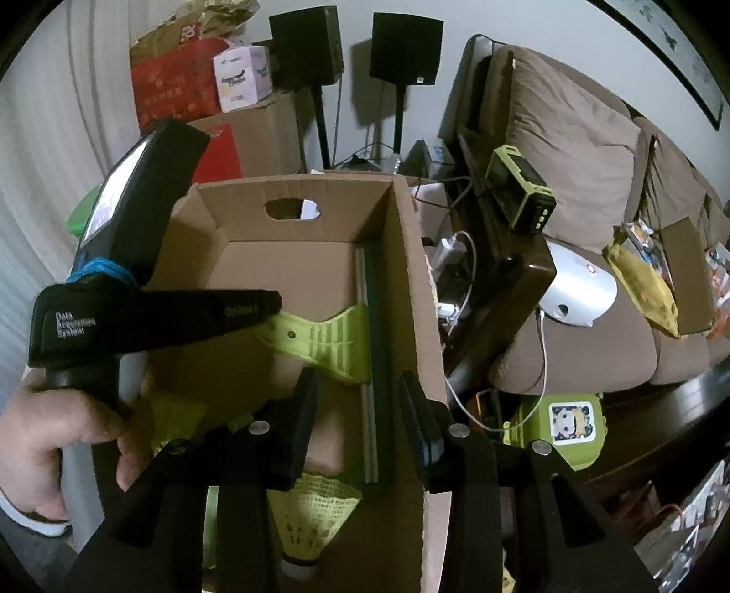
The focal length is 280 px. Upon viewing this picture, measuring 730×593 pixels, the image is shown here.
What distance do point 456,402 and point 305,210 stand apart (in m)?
0.605

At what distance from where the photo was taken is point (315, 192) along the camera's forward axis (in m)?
0.265

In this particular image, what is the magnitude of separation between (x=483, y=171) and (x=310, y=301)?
486mm

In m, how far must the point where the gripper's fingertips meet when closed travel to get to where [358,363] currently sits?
0.096

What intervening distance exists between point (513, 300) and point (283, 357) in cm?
33.5

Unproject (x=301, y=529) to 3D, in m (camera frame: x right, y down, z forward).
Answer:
(-0.036, 0.147, 0.136)

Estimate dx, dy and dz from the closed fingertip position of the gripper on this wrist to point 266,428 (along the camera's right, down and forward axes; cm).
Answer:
(-2.8, 0.0, -5.6)

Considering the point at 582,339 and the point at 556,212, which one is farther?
the point at 556,212

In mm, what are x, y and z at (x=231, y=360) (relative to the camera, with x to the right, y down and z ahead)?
(-114, 52, 233)

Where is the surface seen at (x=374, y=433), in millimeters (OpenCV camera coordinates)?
(13, 95, 190)

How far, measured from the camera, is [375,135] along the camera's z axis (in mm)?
886

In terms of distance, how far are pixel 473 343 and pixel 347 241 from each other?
1.028 ft

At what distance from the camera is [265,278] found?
0.952ft

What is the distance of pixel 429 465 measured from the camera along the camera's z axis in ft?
0.225

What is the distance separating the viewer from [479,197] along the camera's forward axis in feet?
1.516

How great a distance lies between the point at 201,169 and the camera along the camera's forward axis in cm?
49.5

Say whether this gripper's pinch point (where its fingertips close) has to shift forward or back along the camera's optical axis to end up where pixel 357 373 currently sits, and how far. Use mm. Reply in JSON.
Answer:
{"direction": "forward", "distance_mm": 90}

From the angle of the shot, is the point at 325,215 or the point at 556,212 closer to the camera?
the point at 325,215

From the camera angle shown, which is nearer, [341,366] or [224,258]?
[341,366]

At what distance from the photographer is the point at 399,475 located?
0.157 m

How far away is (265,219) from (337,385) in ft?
0.648

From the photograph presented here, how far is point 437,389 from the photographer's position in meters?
0.133

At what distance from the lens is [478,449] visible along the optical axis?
2.60 inches

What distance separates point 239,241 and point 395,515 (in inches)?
13.06

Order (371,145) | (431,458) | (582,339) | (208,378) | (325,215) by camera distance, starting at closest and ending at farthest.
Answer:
(431,458) → (208,378) → (325,215) → (582,339) → (371,145)

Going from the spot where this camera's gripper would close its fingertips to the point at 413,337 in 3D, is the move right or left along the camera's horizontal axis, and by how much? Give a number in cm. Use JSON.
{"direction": "right", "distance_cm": 3.0}

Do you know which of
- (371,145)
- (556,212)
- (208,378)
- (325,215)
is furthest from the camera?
(371,145)
